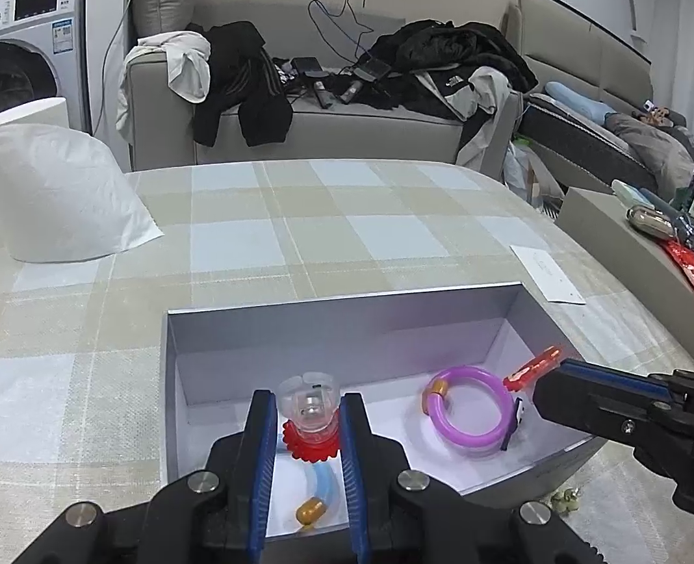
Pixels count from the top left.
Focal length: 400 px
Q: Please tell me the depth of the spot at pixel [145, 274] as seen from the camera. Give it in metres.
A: Estimated at 0.263 m.
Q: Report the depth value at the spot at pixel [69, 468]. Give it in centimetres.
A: It's 13.9 cm away.
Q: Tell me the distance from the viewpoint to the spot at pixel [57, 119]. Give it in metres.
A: I'd say 0.245 m.
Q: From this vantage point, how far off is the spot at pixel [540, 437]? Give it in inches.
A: Its depth is about 7.3 in.
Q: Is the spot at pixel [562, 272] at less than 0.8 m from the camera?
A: Yep
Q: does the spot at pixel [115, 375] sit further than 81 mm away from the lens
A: Yep
